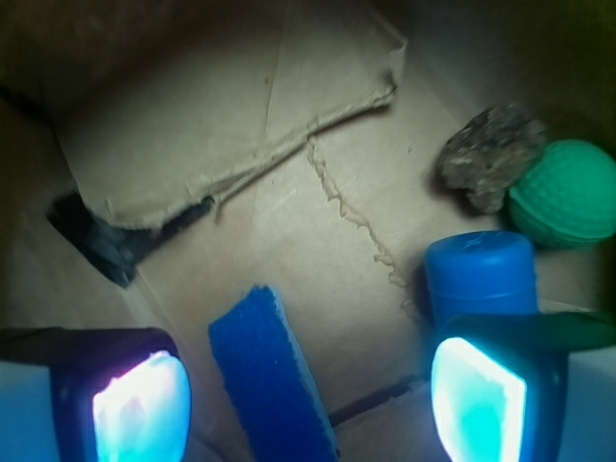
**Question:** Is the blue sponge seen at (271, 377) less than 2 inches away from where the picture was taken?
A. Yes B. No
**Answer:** B.

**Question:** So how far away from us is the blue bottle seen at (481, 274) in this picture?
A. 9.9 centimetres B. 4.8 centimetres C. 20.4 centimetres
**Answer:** A.

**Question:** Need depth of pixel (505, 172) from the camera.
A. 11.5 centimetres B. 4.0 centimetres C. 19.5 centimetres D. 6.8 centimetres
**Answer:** A.

